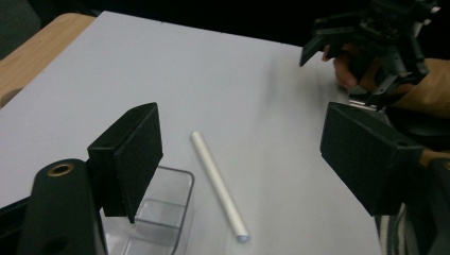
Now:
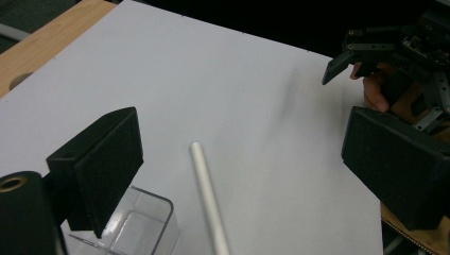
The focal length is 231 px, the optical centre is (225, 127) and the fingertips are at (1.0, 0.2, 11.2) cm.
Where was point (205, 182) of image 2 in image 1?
[210, 164]
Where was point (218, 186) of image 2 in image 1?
[223, 168]
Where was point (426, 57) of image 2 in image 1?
[379, 35]
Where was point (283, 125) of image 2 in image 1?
[270, 110]
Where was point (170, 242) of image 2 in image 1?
[189, 220]
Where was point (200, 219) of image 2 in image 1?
[211, 198]
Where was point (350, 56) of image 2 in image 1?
[320, 40]
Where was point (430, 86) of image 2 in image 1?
[386, 58]
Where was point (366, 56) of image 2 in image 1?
[333, 39]
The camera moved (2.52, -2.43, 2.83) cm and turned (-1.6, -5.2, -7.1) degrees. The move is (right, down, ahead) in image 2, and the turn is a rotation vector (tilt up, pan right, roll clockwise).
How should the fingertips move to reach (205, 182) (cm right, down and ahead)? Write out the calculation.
In image 1: (210, 164)
Lens distortion: small
Corrected for the turn = (210, 164) rotated by (1.6, 5.2, 7.1) degrees = (227, 157)
Shift in y = 157 - 182 = -25 px
Pixels from centre = 157 - 127 = 30 px
Depth = (focal length * move down - pixels from centre * move ahead) / shift = (231 * (-2.43) - 30 * 2.83) / (-25) = (-561.33 - 84.9) / (-25) = -646.23 / (-25) = 25.8 cm
Right of the camera = (x - centre x) * depth / focal length = (205 - 225) * 25.8 / 231 = -2.2 cm
Down from the camera = (y - centre y) * depth / focal length = (182 - 127) * 25.8 / 231 = 6.1 cm
From the fingertips = (right, down, depth) - fingertips = (-2.2, 6.1, 25.8) - (1.0, 0.2, 11.2) = (-3.2, 5.9, 14.6) cm
Is that point where the fingertips would close? no
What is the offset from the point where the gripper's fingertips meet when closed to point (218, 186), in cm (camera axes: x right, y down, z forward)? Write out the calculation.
In image 1: (223, 168)
Lens distortion: small
Corrected for the turn = (223, 168) rotated by (1.6, 5.2, 7.1) degrees = (239, 162)
Shift in y = 162 - 186 = -24 px
Pixels from centre = 162 - 127 = 35 px
Depth = (focal length * move down - pixels from centre * move ahead) / shift = (231 * (-2.43) - 35 * 2.83) / (-24) = (-561.33 - 99.05) / (-24) = -660.38 / (-24) = 27.5 cm
Right of the camera = (x - centre x) * depth / focal length = (218 - 225) * 27.5 / 231 = -0.8 cm
Down from the camera = (y - centre y) * depth / focal length = (186 - 127) * 27.5 / 231 = 7.0 cm
From the fingertips = (right, down, depth) - fingertips = (-0.8, 7.0, 27.5) - (1.0, 0.2, 11.2) = (-1.8, 6.8, 16.3) cm
Is that point where the fingertips would close? no
